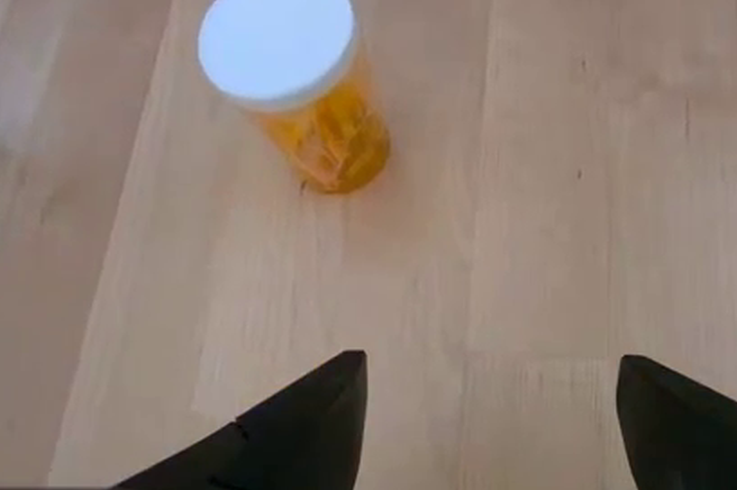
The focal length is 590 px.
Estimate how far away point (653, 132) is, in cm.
21.1
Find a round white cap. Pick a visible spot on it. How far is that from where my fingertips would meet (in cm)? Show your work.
Where the fingertips would meet: at (495, 385), depth ≈ 11.0 cm
Round white cap: at (278, 31), depth ≈ 16.1 cm
Ahead = object depth − fingertip depth = 16.1 − 11.0 = 5.1 cm
Right of the fingertips ≈ -5.5 cm
Down from the fingertips ≈ -8.9 cm
Total distance = √(ahead² + right² + down²) = √(5.1² + (-5.5)² + (-8.9)²) = 11.6 cm
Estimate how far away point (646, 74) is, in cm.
21.9
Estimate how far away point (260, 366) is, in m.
0.201
